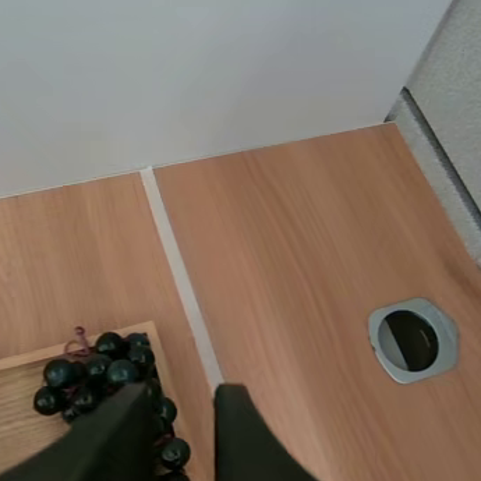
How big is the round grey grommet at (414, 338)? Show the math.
True size ≈ 6.9 cm
Edge pixels: (402, 301), (427, 376)
Size in pixels = √((427 − 402)² + (376 − 301)²) = 79 px
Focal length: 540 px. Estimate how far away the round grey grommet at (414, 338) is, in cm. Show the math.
Distance = focal length × true size / size in pixels = 540 × 6.9 / 79 = 47.2 cm
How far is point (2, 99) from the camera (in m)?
0.377
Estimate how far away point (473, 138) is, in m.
0.474
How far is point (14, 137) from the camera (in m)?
0.416
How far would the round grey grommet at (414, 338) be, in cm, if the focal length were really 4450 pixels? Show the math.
Distance = focal length × true size / size in pixels = 4450 × 6.9 / 79 = 388.7 cm
